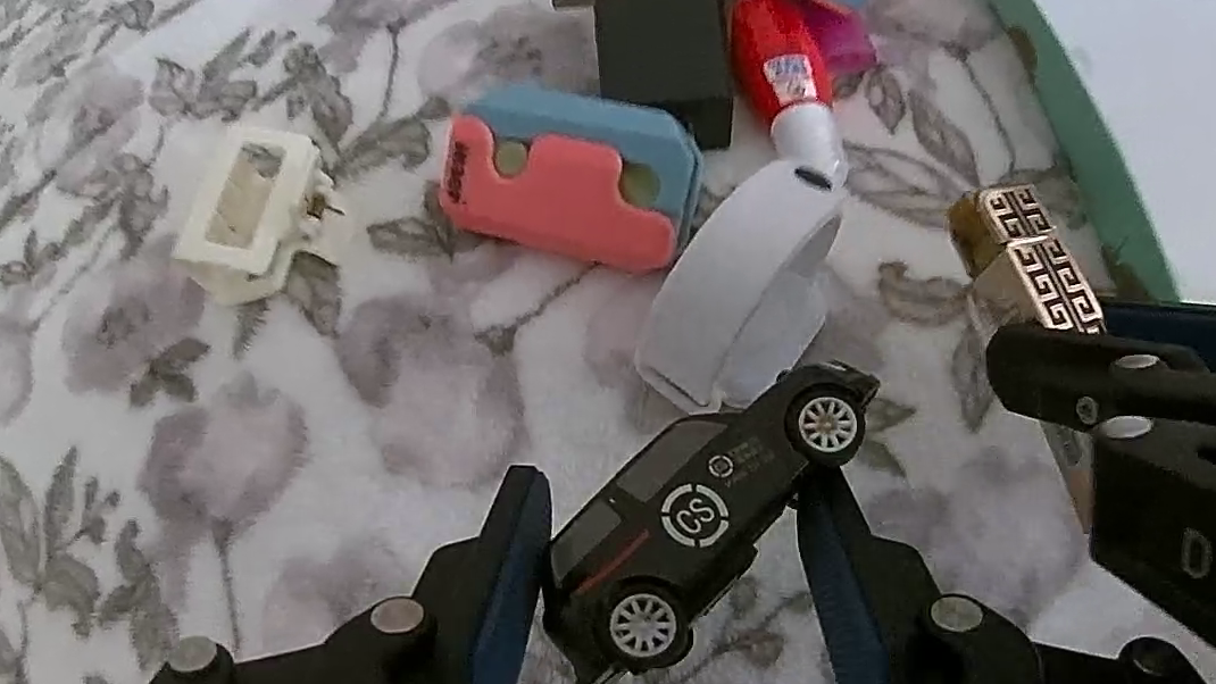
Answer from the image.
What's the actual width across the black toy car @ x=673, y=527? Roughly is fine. It measures about 26 mm.
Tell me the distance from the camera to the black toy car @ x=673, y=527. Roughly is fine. The camera is 104 mm from the black toy car @ x=673, y=527.
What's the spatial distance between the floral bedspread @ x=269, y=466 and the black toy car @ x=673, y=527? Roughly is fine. The distance is about 131 mm.
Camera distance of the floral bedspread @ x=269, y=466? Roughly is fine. The camera is 170 mm from the floral bedspread @ x=269, y=466.
